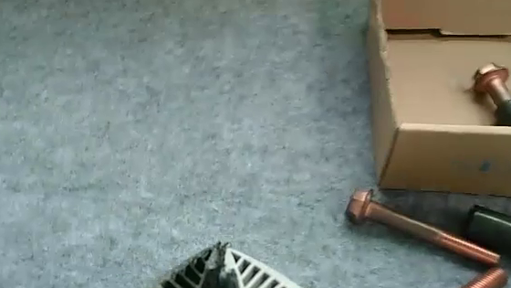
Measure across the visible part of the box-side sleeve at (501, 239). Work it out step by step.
Physical span ≈ 1.9 cm
Edges: (497, 252), (510, 216)
Apparent span = √((510 − 497)² + (252 − 216)²) = 38 px
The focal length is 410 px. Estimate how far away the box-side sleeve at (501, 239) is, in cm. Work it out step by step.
Depth = focal length × physical span ÷ apparent span = 410 × 1.9 ÷ 38 = 20.5 cm
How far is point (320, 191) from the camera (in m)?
0.234
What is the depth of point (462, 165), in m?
0.208
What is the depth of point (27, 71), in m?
0.312
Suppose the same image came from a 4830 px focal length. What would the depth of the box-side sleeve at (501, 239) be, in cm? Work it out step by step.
Depth = focal length × physical span ÷ apparent span = 4830 × 1.9 ÷ 38 = 241.5 cm
